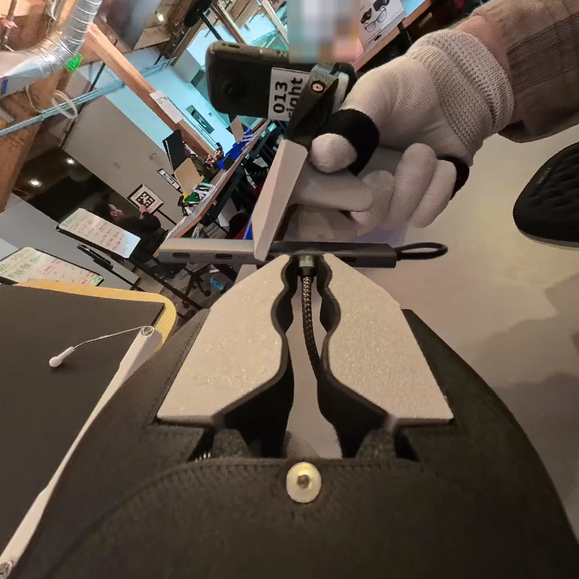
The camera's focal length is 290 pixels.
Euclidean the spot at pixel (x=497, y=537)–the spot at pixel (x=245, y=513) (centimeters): 3.8
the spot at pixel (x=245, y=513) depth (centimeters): 4.7
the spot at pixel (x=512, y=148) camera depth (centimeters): 35.6
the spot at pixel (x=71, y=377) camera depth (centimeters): 30.5
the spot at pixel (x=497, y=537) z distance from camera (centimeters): 4.2
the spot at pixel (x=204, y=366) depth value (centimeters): 7.6
